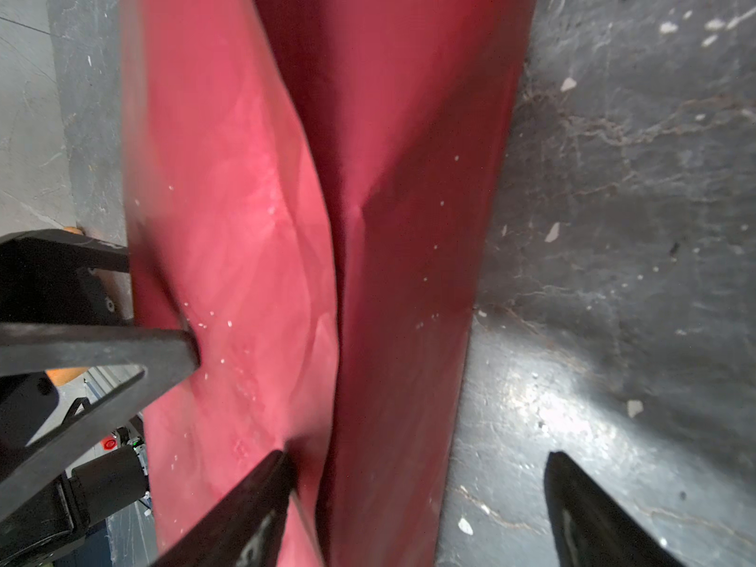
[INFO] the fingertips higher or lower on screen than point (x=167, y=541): higher
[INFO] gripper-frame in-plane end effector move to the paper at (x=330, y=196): 0.017 m to the left and 0.074 m up
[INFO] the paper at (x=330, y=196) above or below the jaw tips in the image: above
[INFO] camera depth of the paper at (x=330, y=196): 0.063 m
